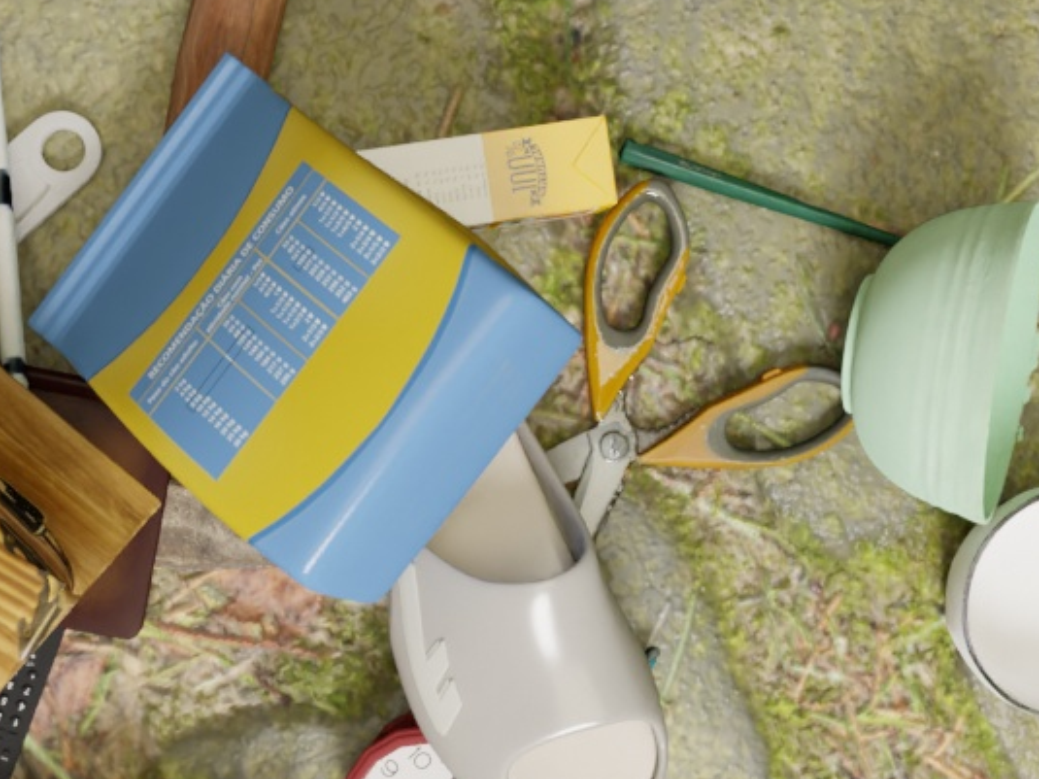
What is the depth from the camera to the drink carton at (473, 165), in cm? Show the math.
Edge pixels: (361, 156), (607, 121)
True span across the view ≈ 11.6 cm
Span in pixels = √((607 − 361)² + (156 − 121)²) = 248 px
Focal length ≈ 1780 px
Depth = focal length × true span ÷ span in pixels = 1780 × 11.6 ÷ 248 = 83.3 cm
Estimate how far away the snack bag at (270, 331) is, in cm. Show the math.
Edge pixels: (109, 209), (475, 485)
True span across the view ≈ 19.8 cm
Span in pixels = √((475 − 109)² + (485 − 209)²) = 458 px
Depth = focal length × true span ÷ span in pixels = 1780 × 19.8 ÷ 458 = 77.0 cm
